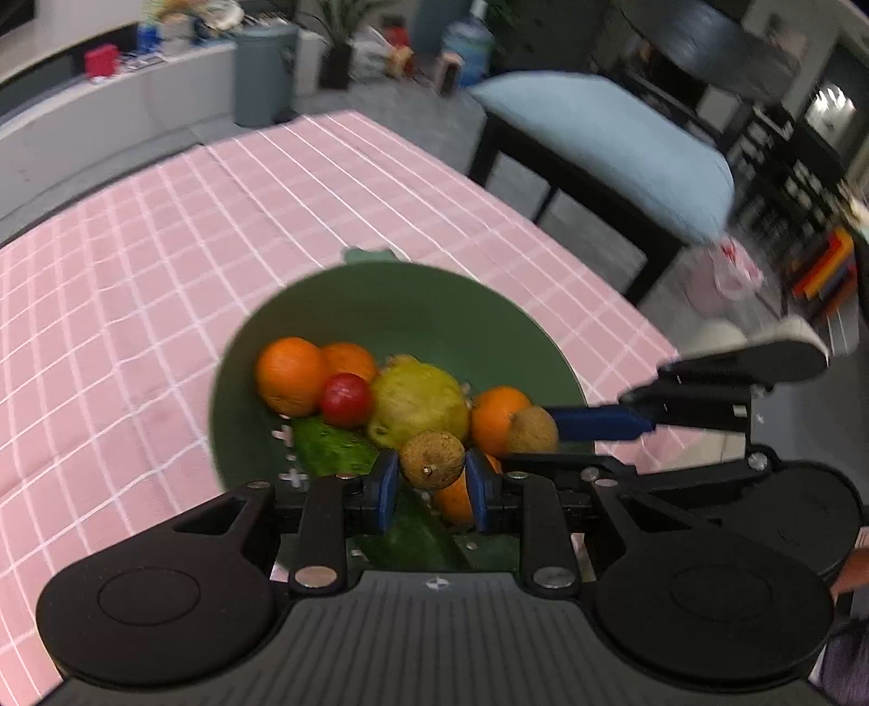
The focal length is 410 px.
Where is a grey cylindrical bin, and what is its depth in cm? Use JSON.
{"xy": [266, 50], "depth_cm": 99.8}
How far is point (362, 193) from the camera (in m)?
0.418
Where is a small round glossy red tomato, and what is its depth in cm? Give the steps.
Position in the image: (348, 401)
Opposite edges: (343, 427), (352, 373)
Size in pixels = √((352 - 343)² + (427 - 373)²) = 55 px
Physical size ≈ 2.8 cm
Distance from the camera = focal length × physical size / size in pixels = 410 × 2.8 / 55 = 20.9 cm
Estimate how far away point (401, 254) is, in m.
0.372
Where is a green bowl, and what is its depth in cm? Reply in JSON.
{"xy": [433, 315], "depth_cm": 26.9}
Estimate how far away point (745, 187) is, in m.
2.131
